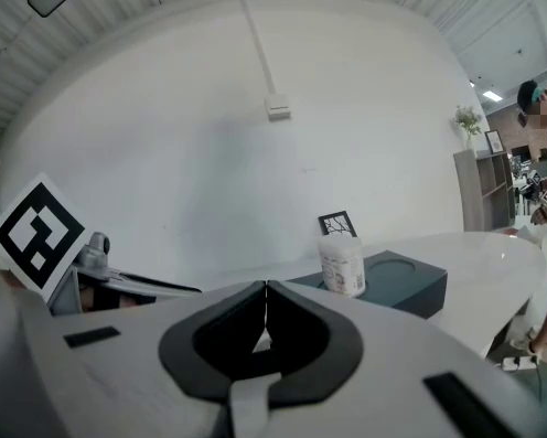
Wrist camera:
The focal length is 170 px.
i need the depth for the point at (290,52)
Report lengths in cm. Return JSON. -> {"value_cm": 54.7}
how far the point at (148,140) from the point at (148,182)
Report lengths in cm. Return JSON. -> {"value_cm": 18.0}
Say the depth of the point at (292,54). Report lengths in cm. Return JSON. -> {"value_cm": 54.9}
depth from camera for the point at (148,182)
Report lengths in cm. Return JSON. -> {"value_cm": 55.0}
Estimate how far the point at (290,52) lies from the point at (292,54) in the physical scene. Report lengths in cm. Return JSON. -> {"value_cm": 1.8}
